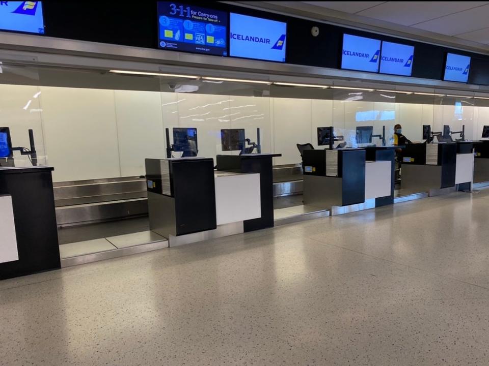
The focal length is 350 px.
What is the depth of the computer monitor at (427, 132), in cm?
766.4
